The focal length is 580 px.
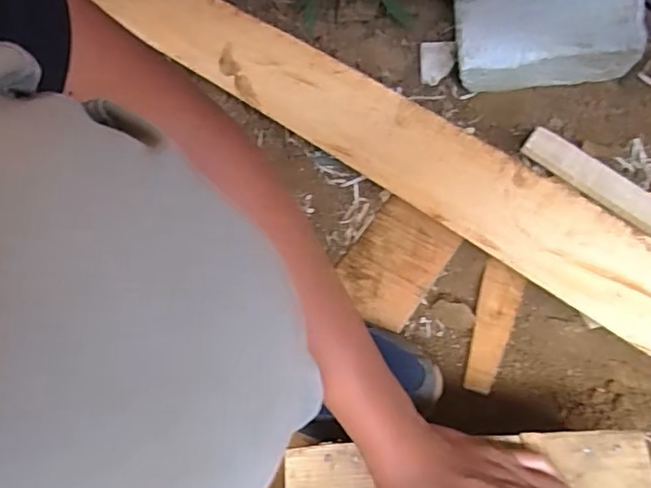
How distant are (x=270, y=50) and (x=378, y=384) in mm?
447

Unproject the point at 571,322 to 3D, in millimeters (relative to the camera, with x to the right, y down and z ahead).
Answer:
(242, 78, 569)

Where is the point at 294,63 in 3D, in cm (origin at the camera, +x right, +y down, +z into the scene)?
(-3.5, -20.4, 65.6)

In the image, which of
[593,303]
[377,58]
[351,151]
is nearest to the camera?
[593,303]

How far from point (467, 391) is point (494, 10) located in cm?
42.6

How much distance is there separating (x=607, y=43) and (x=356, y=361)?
0.491m

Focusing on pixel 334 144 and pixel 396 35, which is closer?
pixel 334 144

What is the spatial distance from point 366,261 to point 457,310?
109mm

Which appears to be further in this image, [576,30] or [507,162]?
[576,30]

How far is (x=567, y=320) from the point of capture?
57.0cm

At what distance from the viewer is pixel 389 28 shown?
28.63 inches

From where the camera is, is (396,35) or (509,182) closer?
(509,182)

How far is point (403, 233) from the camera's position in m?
0.628

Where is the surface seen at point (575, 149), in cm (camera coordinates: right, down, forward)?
(27.0, -10.2, 62.9)

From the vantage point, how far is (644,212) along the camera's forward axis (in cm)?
60.3

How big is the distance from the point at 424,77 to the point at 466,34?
0.254 ft

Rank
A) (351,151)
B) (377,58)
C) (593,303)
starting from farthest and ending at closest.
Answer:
(377,58), (351,151), (593,303)

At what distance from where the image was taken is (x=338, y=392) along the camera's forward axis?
1.165ft

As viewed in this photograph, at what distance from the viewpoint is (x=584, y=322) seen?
56.7 cm

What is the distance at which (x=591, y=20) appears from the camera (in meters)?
0.639

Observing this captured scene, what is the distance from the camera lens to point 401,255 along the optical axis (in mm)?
615

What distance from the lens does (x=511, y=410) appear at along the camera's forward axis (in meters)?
0.526

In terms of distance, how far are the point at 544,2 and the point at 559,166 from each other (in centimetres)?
19.2
